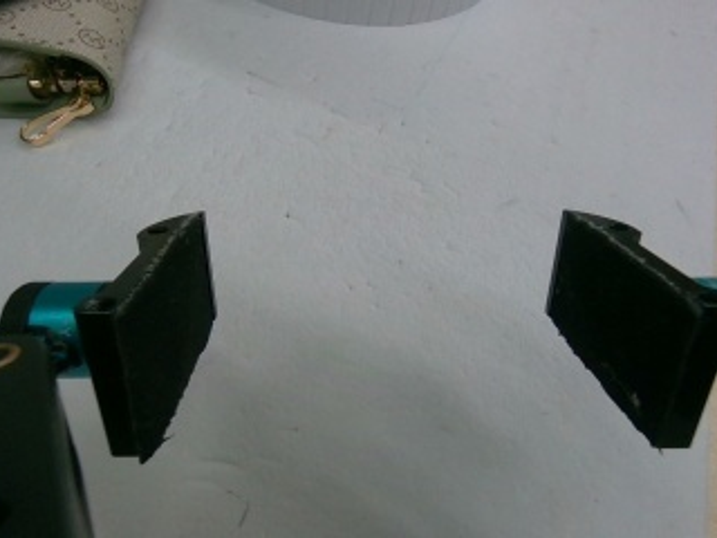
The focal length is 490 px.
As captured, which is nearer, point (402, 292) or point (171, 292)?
point (171, 292)

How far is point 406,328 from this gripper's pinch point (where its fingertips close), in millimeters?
30

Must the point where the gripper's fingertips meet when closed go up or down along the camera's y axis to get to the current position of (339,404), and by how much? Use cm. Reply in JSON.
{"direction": "down", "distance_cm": 2.8}

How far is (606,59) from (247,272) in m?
0.20

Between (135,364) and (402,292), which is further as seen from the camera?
(402,292)

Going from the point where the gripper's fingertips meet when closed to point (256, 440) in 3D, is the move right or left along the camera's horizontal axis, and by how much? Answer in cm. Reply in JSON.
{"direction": "left", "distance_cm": 3.0}

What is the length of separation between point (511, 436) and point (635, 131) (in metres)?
0.15

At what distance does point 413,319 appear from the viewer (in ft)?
0.46

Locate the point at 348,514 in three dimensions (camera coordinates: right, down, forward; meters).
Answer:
(-0.002, 0.056, 0.111)

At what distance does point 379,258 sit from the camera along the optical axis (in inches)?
5.97

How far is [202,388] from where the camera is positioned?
12.2 cm

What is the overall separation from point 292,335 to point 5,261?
8.5 cm

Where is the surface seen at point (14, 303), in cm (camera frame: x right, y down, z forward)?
(-5.6, 0.6, 7.7)

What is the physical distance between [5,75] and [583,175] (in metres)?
0.20

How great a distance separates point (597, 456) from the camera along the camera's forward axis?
0.414 ft

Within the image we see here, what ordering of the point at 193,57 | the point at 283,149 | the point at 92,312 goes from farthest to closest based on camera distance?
the point at 193,57
the point at 283,149
the point at 92,312

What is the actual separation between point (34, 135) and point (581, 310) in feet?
0.57

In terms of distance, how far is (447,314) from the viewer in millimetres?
144

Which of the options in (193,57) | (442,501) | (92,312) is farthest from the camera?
(193,57)

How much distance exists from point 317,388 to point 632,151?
0.526 feet

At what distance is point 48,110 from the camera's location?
0.537 ft

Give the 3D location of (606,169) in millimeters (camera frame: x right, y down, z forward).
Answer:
(95, -38, 189)

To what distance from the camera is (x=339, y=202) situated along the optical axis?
0.16 metres

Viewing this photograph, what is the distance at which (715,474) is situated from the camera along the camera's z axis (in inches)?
5.02

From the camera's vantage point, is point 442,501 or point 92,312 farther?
point 442,501

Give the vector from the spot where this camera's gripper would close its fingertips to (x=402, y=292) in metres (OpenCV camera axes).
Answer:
(0.008, 0.001, 0.033)

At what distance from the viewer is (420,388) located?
0.426 feet
